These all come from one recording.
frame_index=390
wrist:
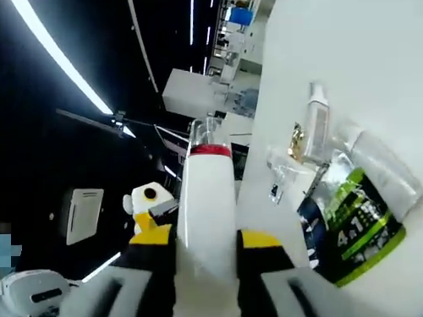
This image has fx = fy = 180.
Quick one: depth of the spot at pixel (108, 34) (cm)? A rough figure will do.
Around 184 centimetres.

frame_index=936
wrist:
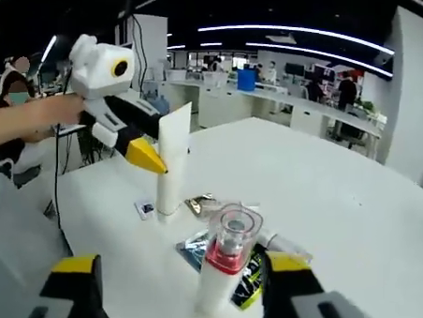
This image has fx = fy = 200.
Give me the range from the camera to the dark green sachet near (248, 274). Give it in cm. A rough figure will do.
Close to 26 centimetres.

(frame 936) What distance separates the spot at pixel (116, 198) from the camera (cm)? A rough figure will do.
It's 40 centimetres away.

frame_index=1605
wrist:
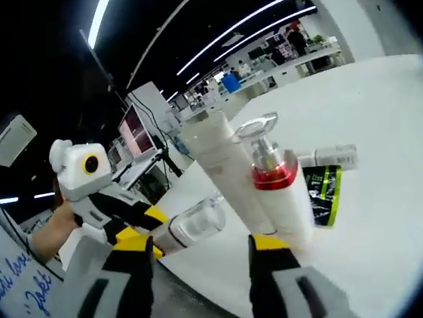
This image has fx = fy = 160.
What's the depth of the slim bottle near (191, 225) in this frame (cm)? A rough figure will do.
Looks like 12 centimetres.

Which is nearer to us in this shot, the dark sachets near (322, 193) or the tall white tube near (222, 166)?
I'd say the tall white tube.

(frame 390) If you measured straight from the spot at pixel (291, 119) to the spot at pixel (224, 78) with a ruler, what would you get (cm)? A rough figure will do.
About 348 centimetres.

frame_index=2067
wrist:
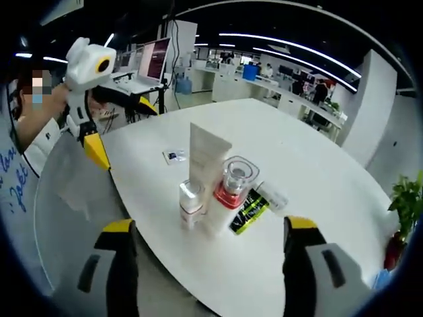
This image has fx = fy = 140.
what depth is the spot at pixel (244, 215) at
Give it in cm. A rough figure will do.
27 centimetres.

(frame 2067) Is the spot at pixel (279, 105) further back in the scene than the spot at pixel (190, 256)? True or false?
true

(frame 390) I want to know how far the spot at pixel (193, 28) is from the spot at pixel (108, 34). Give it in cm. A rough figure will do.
Approximately 371 centimetres.

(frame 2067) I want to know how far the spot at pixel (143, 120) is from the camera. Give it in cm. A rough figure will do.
Around 54 centimetres.

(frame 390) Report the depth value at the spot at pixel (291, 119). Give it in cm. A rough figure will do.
It's about 33 centimetres away.

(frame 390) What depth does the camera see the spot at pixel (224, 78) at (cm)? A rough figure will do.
342 centimetres, roughly.

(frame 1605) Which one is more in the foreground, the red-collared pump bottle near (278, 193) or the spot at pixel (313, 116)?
The red-collared pump bottle near (278, 193) is closer to the camera.

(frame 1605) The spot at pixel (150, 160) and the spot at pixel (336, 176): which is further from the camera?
Looks like the spot at pixel (150, 160).

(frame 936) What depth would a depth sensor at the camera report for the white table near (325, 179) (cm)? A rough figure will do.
Its depth is about 57 centimetres.

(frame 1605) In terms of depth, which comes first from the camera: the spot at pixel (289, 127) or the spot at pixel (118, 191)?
The spot at pixel (118, 191) is closest.

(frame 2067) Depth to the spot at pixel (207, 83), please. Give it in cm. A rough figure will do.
About 346 centimetres.

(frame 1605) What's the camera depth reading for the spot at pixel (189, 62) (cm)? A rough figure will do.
It's roughly 451 centimetres from the lens.

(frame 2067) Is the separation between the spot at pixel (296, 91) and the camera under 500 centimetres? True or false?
true

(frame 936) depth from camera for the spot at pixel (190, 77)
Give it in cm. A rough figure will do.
373 centimetres or so.

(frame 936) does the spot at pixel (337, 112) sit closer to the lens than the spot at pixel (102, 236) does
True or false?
false

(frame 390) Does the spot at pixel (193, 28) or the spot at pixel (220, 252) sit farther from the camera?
The spot at pixel (193, 28) lies farther out.

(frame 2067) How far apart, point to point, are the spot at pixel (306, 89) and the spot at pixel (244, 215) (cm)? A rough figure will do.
450 centimetres or so.

